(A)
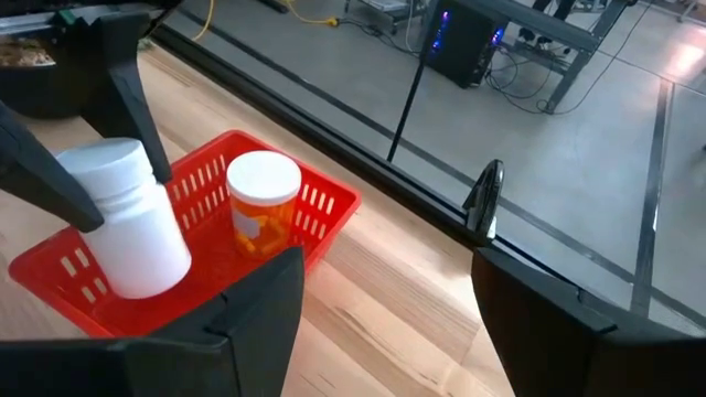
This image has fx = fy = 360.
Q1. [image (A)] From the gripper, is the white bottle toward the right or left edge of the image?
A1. Left

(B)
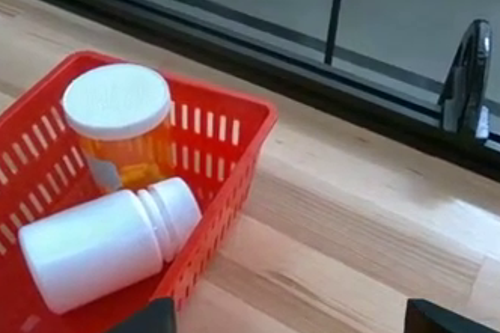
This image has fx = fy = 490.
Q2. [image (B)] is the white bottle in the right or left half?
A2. Left

